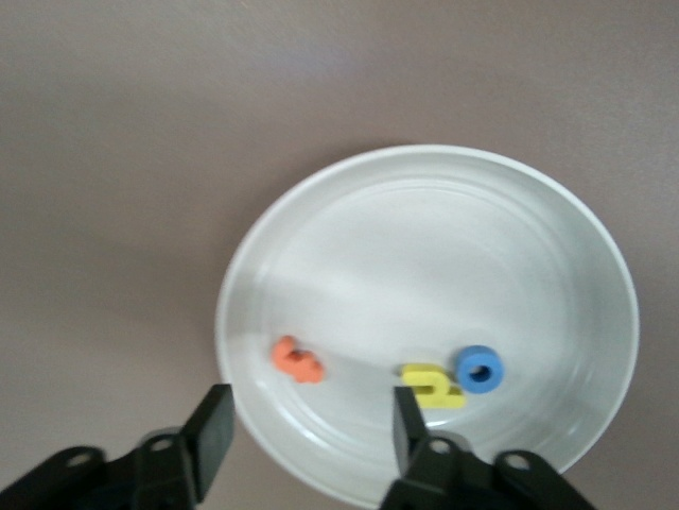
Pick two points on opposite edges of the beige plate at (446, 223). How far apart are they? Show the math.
Physical span ≈ 19.6 cm
Opposite edges: (218, 360), (631, 280)
Span in the image = sqrt((631 - 218)^2 + (360 - 280)^2) = 421 px
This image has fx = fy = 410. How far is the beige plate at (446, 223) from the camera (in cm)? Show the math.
Depth = focal length * physical span / span in the image = 410 * 19.6 / 421 = 19.1 cm
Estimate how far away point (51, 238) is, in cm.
22.6
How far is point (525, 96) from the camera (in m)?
0.18
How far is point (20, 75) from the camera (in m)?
0.20
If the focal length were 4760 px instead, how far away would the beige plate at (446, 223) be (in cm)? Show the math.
Depth = focal length * physical span / span in the image = 4760 * 19.6 / 421 = 221.6 cm
